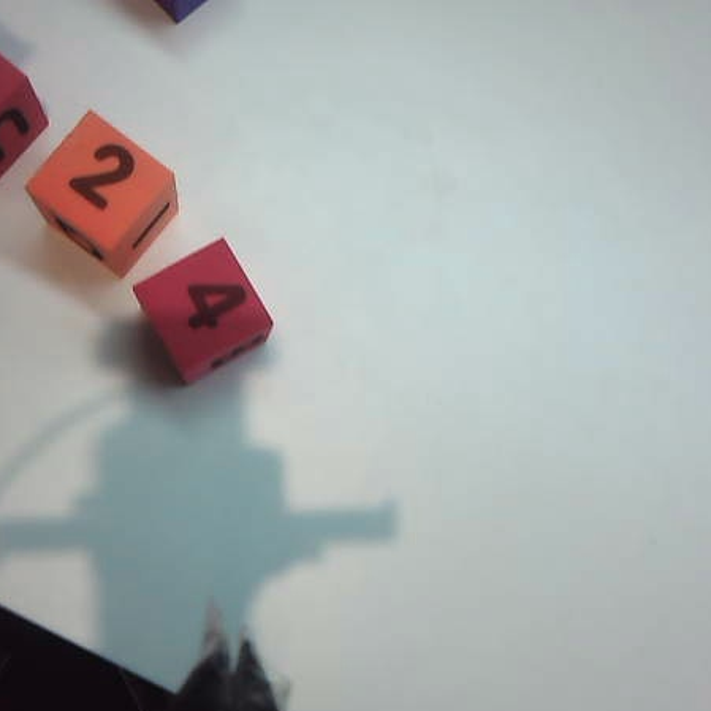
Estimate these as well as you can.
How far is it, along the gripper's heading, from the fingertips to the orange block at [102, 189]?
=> around 27.9 cm
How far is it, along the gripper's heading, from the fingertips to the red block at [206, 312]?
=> around 24.8 cm
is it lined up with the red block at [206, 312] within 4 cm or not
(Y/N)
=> N
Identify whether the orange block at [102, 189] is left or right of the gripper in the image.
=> left
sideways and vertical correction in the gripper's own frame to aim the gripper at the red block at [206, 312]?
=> left 4.1 cm, down 7.3 cm
